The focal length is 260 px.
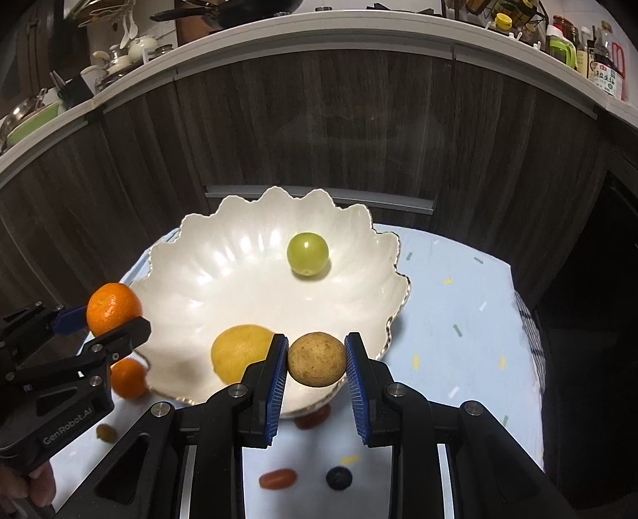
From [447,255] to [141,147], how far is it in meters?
0.809

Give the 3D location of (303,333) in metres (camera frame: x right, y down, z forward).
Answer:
(-0.016, 0.073, 0.254)

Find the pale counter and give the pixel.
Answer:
[354,21]

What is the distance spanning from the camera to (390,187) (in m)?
0.531

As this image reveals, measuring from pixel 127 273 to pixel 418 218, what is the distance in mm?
585

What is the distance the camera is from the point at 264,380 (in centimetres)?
7.7

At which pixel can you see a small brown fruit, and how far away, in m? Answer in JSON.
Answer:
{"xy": [317, 358], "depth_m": 0.102}

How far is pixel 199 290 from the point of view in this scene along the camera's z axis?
29.5 centimetres

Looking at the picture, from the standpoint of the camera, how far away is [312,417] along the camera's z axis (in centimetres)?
18.7

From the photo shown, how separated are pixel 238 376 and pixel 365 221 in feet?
0.676

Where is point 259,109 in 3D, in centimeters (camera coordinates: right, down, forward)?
(-12.3, -31.5, 47.1)

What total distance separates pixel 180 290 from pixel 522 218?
2.225ft

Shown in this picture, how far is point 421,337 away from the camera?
244mm

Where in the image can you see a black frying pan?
[249,6]

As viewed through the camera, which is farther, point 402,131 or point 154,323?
point 402,131

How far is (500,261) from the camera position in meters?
0.290

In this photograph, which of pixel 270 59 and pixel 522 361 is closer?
pixel 522 361

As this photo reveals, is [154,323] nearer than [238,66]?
Yes

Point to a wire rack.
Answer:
(498, 2)

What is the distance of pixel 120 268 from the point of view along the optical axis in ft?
2.467

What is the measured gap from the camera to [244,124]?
0.502 meters
